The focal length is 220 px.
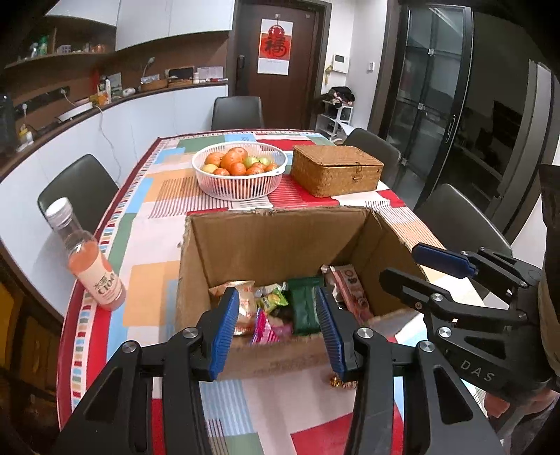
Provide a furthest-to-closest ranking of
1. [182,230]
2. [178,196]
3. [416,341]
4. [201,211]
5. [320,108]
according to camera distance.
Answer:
1. [320,108]
2. [178,196]
3. [201,211]
4. [182,230]
5. [416,341]

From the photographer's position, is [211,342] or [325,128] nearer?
[211,342]

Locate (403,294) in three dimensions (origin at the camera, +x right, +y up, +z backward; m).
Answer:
(0.078, -0.035, -0.115)

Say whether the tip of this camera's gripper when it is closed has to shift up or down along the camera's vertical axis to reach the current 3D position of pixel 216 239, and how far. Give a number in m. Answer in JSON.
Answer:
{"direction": "up", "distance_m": 0.034}

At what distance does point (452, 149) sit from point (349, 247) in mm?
1428

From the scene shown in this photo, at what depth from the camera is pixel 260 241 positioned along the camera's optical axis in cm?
26.5

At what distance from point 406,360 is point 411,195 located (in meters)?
1.841

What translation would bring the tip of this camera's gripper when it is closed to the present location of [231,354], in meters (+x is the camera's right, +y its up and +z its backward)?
(-0.032, -0.048, -0.004)

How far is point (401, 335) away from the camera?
0.284 metres

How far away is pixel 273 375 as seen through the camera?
0.239 metres

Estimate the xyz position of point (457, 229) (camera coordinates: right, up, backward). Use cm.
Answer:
(55.8, 2.6, -49.7)

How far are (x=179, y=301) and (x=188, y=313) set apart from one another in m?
0.017

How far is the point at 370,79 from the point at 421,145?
0.826m

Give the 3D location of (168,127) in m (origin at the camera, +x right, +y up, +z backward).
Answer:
(-0.953, 0.967, -1.520)

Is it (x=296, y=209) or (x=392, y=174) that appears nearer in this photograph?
(x=296, y=209)

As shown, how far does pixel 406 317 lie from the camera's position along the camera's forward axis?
172mm

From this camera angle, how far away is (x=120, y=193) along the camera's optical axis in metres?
0.514

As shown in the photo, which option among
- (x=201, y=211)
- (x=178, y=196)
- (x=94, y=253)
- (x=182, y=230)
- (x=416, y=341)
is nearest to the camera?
(x=94, y=253)

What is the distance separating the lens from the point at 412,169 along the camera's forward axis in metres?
1.440

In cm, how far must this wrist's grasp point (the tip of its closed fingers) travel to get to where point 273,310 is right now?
18.0

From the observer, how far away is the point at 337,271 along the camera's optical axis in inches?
12.31

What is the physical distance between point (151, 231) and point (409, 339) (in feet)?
1.766

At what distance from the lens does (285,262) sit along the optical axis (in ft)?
0.990

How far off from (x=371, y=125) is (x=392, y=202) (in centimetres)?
149.8

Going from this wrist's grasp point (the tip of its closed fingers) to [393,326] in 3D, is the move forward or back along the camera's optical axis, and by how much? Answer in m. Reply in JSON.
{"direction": "forward", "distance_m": 0.049}

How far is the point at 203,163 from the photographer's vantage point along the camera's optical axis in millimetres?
576

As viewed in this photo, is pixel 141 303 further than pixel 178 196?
No
